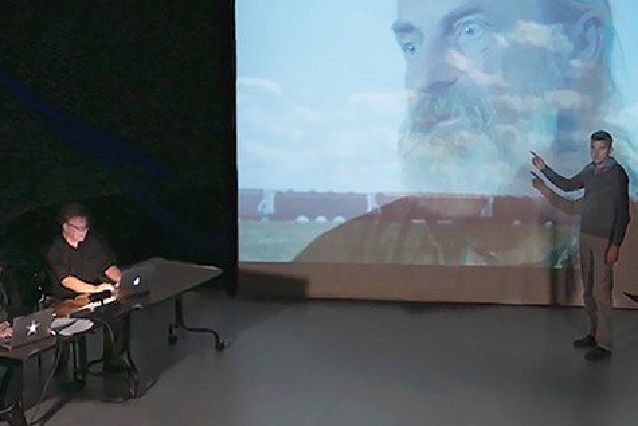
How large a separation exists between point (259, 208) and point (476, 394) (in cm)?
243

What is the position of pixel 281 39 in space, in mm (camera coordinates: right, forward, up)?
(-269, 6731, 1239)

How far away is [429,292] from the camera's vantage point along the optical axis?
690 cm

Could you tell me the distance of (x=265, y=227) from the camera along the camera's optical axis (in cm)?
690

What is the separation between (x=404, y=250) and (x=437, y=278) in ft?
1.02

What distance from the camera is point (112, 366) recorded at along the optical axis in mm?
5117

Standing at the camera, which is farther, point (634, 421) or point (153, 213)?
point (153, 213)

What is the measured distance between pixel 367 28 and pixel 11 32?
2445mm

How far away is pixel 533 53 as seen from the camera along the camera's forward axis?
661cm

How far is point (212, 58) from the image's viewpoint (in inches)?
264

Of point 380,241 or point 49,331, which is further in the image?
point 380,241

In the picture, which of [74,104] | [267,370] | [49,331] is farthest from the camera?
[74,104]

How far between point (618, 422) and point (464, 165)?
8.15ft

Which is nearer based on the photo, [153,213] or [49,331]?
[49,331]

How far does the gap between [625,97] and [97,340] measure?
12.8 feet

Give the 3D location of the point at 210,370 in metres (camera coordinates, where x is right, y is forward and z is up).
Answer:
(-0.62, 5.41, -0.90)

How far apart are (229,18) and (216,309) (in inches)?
81.0

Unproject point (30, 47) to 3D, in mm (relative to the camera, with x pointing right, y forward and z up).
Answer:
(-1967, 6390, 1125)

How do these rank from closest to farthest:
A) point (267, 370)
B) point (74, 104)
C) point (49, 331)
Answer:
point (49, 331)
point (267, 370)
point (74, 104)

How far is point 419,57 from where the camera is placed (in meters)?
6.69

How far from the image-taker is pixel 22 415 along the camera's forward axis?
4.35 metres

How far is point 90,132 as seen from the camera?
6.64 meters

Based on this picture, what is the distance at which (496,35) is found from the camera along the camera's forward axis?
663cm
